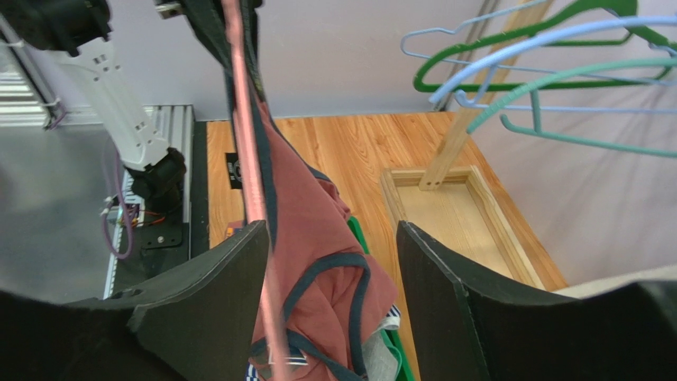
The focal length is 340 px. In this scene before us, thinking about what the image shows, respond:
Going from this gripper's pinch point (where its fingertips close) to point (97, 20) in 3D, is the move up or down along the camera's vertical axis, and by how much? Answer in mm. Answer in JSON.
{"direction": "up", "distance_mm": 228}

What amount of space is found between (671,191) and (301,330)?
0.594 metres

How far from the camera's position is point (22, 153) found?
2.336 feet

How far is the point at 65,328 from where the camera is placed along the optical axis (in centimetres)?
4.2

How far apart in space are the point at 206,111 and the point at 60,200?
0.385 metres

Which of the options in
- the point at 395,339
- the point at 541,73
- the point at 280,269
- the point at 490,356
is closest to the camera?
the point at 490,356

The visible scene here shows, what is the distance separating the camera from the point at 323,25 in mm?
786

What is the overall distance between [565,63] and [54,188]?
1.046 meters

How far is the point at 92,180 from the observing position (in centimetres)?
69.6

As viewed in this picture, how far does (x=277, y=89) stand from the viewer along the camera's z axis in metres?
0.891

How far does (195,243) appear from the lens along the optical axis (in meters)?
0.647

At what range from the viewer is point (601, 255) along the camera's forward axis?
0.632m

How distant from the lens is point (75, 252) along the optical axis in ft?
1.963

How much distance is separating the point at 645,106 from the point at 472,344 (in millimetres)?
691

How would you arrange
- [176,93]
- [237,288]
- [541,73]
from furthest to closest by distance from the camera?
1. [176,93]
2. [541,73]
3. [237,288]

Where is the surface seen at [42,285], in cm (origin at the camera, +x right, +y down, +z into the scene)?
(-48.1, 15.9, 55.7)

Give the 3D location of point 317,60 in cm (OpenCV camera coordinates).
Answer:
(-4.1, -32.3, 85.2)

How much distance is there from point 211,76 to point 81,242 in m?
0.455

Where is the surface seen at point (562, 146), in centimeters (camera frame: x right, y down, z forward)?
(46.7, -8.8, 69.1)

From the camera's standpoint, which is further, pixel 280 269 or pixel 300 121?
pixel 300 121

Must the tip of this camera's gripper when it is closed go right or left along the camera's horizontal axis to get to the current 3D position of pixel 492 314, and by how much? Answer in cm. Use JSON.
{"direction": "right", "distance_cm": 2.8}

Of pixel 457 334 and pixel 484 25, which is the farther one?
pixel 484 25

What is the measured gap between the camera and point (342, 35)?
81.7 centimetres

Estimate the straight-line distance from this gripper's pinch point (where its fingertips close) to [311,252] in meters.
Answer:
0.251

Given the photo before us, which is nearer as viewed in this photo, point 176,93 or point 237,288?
point 237,288

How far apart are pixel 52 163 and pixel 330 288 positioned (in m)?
0.675

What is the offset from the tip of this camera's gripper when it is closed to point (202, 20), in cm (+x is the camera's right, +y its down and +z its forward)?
(-8.9, -13.2, 8.1)
